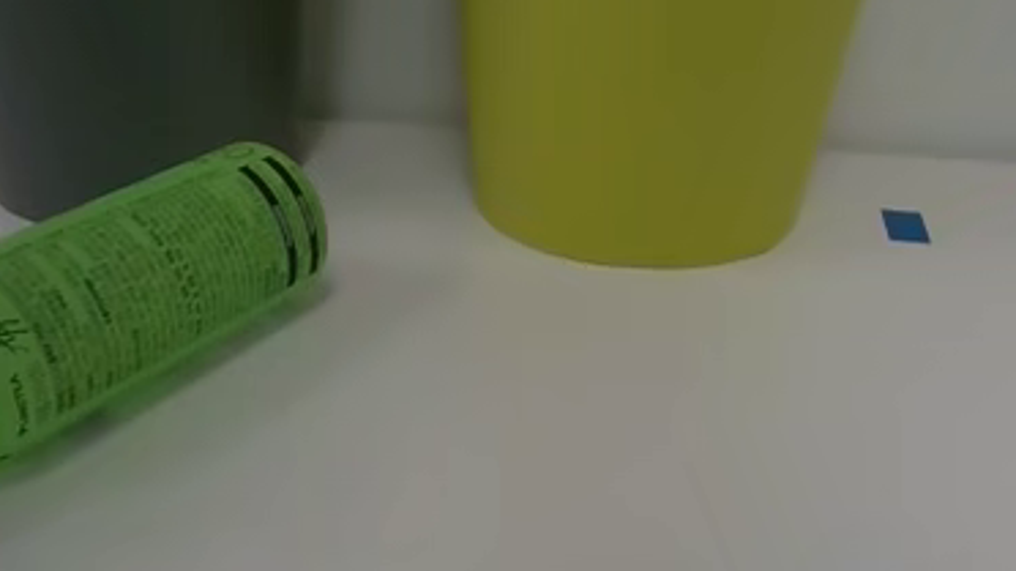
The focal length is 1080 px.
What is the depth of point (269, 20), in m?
0.488
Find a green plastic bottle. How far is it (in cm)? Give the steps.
Location: (12, 348)
Opposite edges: (11, 235), (87, 413)
Apparent size = √((87 - 11)² + (413 - 235)²) = 194 px
Real size ≈ 6.1 cm
Distance = focal length · real size / apparent size = 1080 · 6.1 / 194 = 34.0 cm
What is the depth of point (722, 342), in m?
0.418
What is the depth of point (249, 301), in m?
0.390
